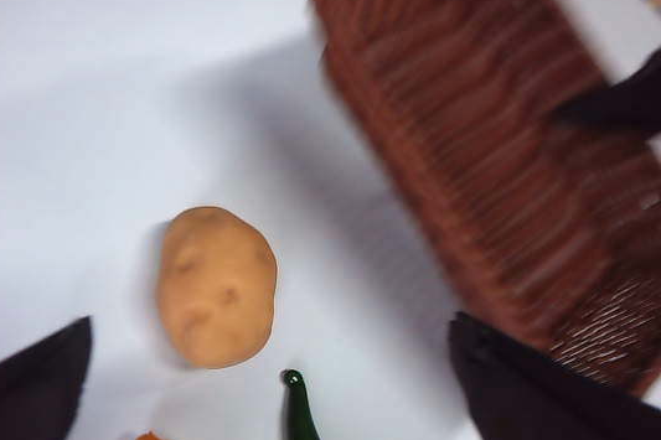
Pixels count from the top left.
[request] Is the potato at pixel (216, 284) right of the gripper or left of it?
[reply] left
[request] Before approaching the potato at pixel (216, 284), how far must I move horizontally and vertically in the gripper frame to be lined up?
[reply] left by 1.1 in / down by 2.2 in
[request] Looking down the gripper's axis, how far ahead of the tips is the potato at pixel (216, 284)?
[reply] 5.3 in
